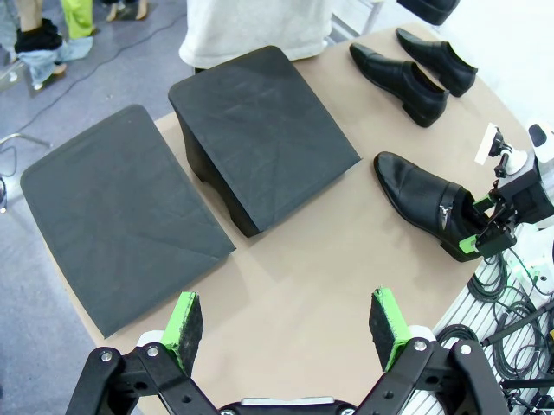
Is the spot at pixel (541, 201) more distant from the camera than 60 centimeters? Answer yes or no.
No.
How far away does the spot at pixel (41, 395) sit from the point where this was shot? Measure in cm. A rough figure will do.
93 centimeters.
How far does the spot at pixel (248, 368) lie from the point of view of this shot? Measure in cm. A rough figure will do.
40 centimeters.
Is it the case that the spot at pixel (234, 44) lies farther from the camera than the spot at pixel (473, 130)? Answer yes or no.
No.
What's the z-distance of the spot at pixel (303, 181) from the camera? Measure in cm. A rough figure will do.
46 centimeters.
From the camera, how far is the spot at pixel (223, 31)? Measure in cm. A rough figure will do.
51 centimeters.
